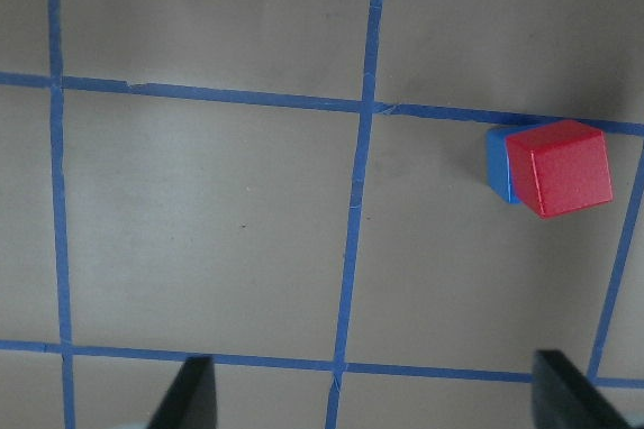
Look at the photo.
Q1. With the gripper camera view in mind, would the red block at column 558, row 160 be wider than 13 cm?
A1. No.

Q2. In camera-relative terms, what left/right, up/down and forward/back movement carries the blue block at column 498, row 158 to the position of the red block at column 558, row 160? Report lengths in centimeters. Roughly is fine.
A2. 2 cm to the right, then 0 cm down, then 7 cm back.

